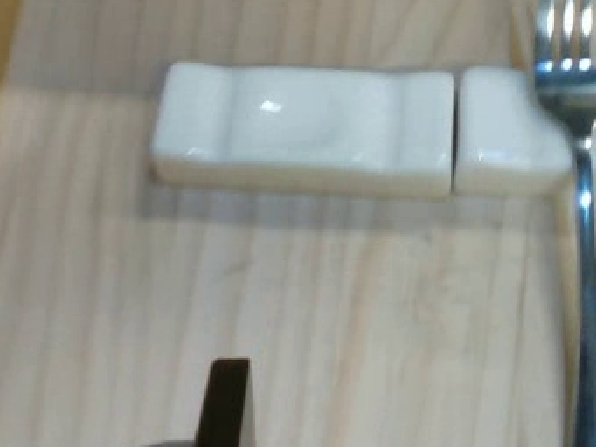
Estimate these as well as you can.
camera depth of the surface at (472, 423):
13.7 inches
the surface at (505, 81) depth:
14.5 inches
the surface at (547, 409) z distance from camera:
13.7 inches
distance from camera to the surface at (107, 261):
15.0 inches
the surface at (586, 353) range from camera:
13.7 inches
